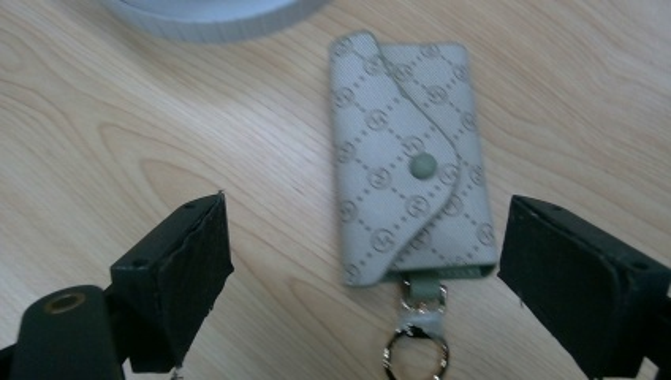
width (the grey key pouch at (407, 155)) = 6.1 centimetres.
